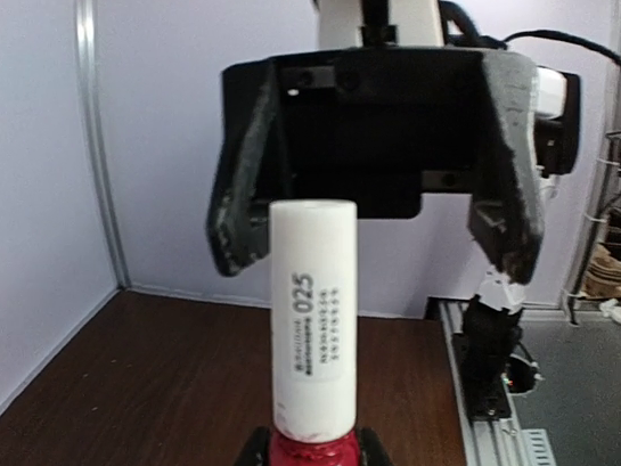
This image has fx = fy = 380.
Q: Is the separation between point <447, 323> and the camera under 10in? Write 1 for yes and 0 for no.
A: 0
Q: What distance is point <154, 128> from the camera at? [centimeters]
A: I'd estimate 70.9cm.
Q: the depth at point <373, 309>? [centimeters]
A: The depth is 79.3cm.
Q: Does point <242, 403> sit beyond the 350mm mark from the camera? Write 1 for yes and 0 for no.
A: 1
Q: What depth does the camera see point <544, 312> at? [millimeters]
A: 695mm or so.
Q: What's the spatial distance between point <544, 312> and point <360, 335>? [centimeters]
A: It comes to 40.3cm.
